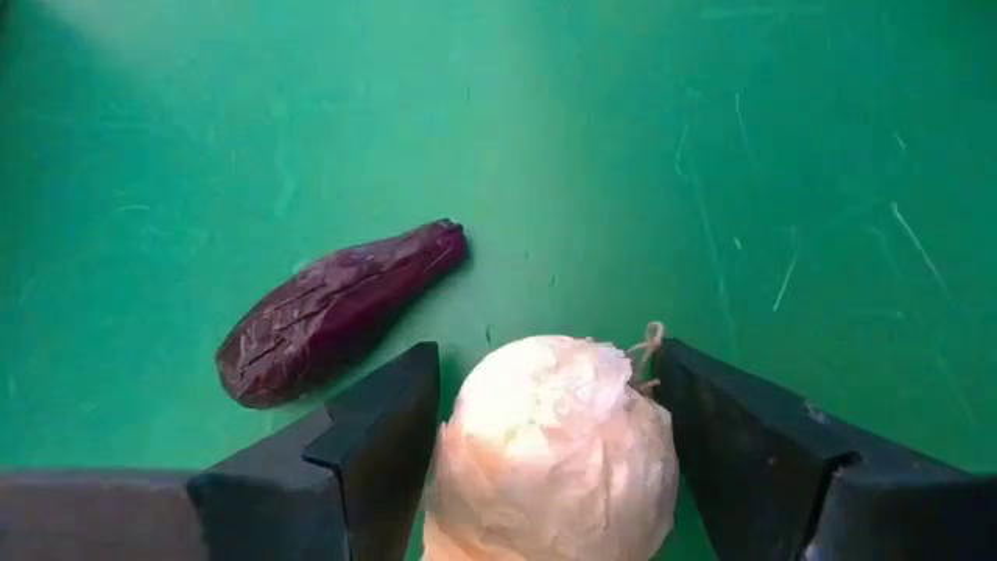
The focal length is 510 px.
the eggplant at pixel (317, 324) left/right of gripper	Left
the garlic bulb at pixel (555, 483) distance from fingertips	1.3 in
